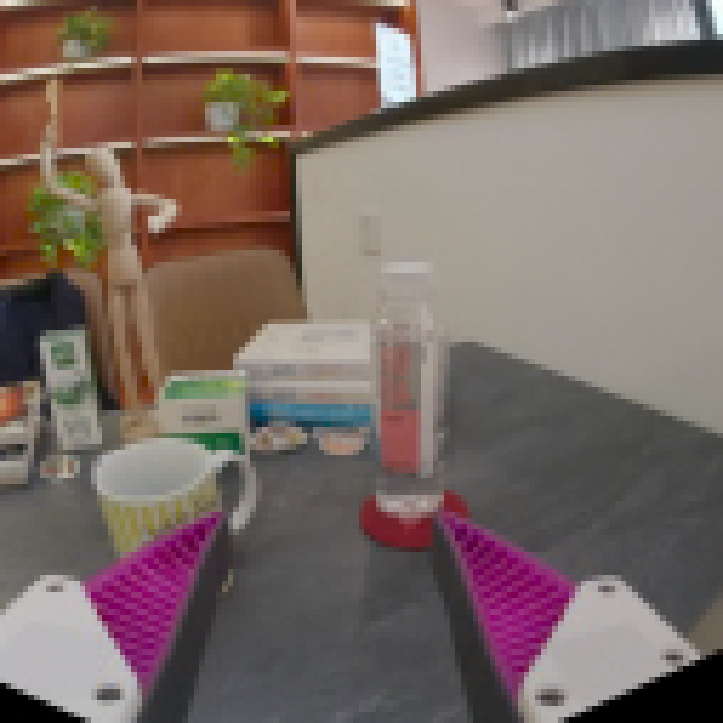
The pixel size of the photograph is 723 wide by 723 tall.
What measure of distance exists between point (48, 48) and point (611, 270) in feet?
8.790

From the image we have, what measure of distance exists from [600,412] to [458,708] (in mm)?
418

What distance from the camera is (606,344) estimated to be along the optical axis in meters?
0.585

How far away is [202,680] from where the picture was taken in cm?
22.9

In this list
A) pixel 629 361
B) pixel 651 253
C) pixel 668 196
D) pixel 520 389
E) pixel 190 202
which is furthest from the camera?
pixel 190 202

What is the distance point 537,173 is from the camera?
0.624m

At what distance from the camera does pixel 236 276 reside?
116.6 centimetres

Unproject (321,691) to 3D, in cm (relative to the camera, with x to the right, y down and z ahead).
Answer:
(-1.8, 18.2, 22.7)

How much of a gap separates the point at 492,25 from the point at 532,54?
39.9 centimetres

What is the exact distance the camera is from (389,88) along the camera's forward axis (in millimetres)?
946

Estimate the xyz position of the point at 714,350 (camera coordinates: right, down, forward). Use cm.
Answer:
(38.7, -0.3, 44.0)

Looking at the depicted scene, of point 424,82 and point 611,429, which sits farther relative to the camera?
point 424,82

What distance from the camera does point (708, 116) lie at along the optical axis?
0.374 metres

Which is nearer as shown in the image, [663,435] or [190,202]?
[663,435]

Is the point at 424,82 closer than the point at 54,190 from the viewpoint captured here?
No

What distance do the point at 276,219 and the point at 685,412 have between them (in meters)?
2.335

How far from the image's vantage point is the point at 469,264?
2.622 feet

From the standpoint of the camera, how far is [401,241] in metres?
0.967

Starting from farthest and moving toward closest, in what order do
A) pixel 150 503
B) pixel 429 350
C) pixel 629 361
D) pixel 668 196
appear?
pixel 629 361, pixel 668 196, pixel 429 350, pixel 150 503

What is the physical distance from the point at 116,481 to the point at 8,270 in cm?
244.6

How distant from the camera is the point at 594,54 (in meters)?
0.460

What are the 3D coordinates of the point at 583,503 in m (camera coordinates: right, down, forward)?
(0.188, 0.122, 0.379)

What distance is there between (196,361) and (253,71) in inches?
75.93
